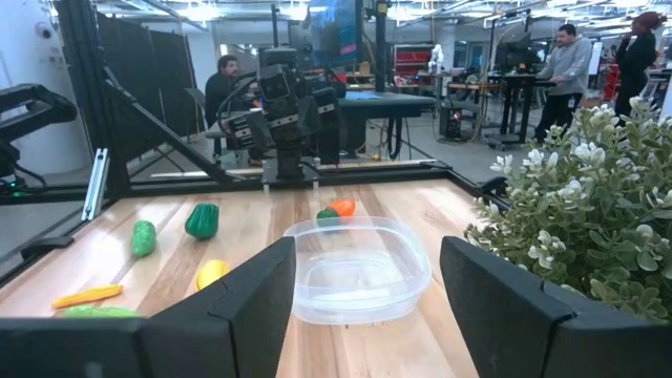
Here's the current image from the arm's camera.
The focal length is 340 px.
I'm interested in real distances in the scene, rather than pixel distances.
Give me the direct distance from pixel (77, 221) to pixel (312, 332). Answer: That's roughly 0.523 m.
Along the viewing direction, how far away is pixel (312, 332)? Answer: Pixel (312, 332) sits about 0.341 m away.
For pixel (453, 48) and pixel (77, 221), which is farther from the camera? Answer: It's pixel (453, 48).
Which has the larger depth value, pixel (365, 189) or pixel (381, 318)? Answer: My answer is pixel (365, 189).
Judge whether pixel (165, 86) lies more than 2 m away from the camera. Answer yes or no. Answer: yes
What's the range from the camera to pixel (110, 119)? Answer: Somewhere near 0.660 m.
